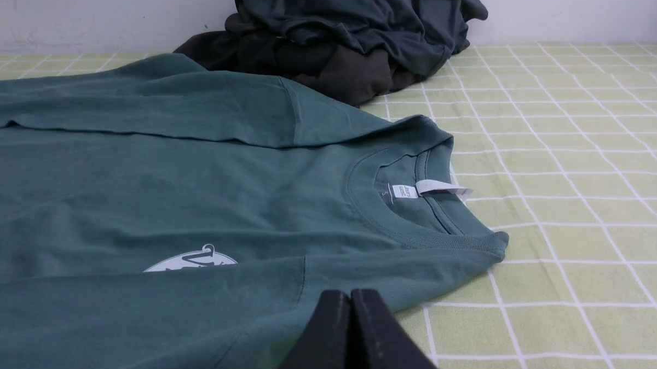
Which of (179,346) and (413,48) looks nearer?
(179,346)

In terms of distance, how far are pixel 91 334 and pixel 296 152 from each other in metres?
0.237

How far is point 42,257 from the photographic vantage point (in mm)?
367

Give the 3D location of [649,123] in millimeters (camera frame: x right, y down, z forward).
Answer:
(328, -63, 508)

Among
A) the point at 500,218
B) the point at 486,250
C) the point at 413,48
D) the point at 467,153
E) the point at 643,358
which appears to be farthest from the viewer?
the point at 413,48

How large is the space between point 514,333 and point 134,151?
37.1cm

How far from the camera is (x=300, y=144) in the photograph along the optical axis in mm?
476

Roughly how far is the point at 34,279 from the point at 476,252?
309 millimetres

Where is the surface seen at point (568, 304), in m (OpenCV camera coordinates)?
(0.153, 0.077, 0.315)

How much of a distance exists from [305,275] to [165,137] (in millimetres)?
246

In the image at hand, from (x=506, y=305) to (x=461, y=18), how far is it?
41.8 centimetres

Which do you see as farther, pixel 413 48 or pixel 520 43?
pixel 520 43

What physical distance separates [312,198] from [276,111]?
136 millimetres

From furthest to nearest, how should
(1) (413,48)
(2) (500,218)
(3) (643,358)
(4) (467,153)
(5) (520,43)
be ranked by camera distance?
(5) (520,43) → (1) (413,48) → (4) (467,153) → (2) (500,218) → (3) (643,358)

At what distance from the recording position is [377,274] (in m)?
0.336

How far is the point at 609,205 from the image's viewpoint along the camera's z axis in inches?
15.65

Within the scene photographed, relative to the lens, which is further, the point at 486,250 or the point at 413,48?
the point at 413,48

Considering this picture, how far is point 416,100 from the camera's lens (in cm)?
57.2

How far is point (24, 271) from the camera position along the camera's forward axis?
14.07 inches

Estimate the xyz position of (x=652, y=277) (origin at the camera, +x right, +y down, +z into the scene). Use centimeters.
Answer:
(21.7, 6.2, 33.0)

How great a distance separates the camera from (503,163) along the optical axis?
45.5 centimetres

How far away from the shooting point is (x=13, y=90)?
0.627 meters

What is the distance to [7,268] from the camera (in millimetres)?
360
